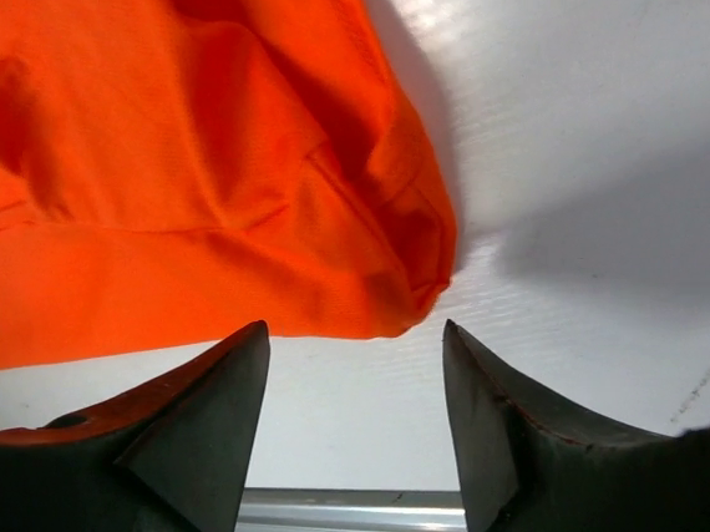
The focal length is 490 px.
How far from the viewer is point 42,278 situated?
0.949ft

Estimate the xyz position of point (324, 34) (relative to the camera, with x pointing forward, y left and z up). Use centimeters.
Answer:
(15.3, 0.9, 7.2)

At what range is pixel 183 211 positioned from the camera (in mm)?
197

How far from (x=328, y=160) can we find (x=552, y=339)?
0.099 metres

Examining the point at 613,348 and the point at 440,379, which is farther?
the point at 440,379

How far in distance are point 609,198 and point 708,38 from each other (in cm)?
4.5

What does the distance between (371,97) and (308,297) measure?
77mm

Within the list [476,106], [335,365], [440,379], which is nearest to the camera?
[476,106]

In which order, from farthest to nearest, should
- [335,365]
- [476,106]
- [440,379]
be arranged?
[335,365] → [440,379] → [476,106]

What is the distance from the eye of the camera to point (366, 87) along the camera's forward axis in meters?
0.154

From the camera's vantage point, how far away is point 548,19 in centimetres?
13.0

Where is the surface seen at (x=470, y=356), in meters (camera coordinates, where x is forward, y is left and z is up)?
(0.112, -0.027, -0.021)

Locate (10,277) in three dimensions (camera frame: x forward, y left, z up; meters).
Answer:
(0.306, 0.212, -0.007)

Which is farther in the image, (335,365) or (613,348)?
(335,365)

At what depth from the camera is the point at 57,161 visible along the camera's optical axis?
0.226 metres

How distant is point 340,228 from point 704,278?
0.110 m

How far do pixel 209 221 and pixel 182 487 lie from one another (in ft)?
0.412

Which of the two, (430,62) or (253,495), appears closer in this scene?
(430,62)

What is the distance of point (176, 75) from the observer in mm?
159

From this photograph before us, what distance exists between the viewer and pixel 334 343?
0.216 metres

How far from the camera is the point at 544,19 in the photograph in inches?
5.14

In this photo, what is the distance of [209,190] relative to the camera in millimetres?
174

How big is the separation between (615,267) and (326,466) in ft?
0.586
